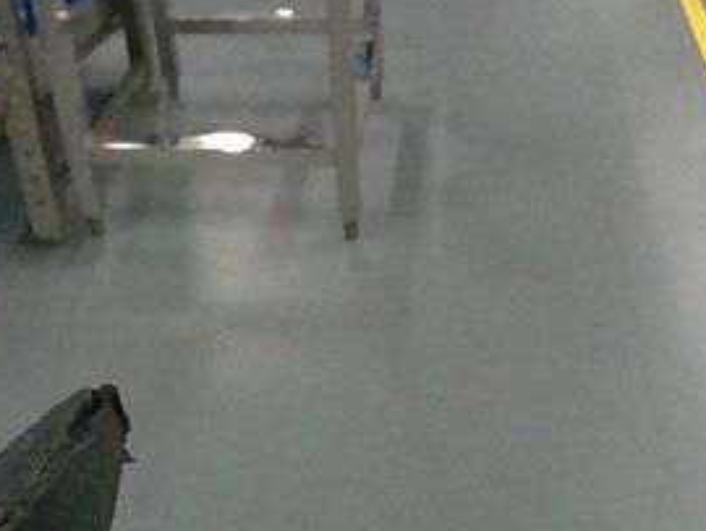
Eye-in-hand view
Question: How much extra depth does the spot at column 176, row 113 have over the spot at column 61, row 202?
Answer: 0.46 meters farther.

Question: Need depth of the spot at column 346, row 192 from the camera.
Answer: I'd say 1.86 meters.

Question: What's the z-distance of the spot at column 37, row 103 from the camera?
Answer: Roughly 1.79 meters from the viewpoint.

